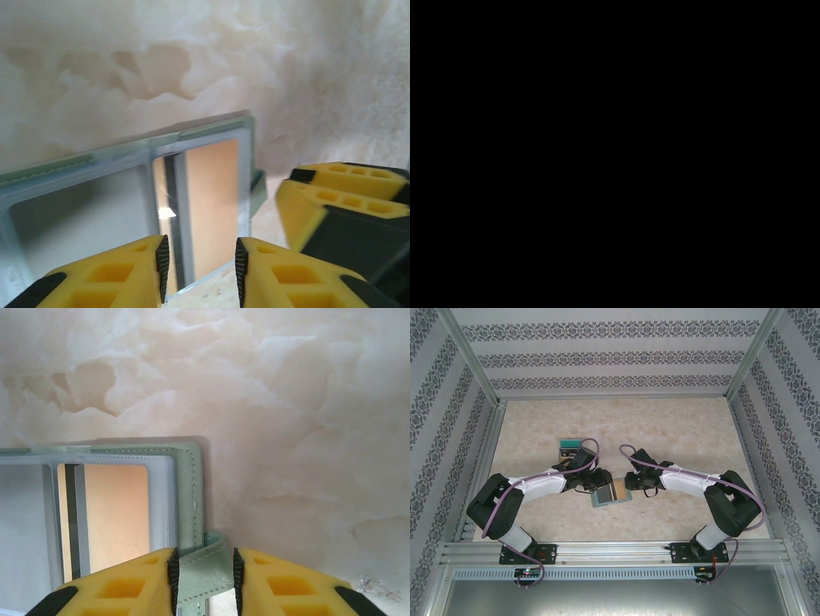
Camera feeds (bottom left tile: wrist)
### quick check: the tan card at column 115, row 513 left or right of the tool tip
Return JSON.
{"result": "left"}

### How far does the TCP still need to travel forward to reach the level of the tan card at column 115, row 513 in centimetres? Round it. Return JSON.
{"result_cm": 3}

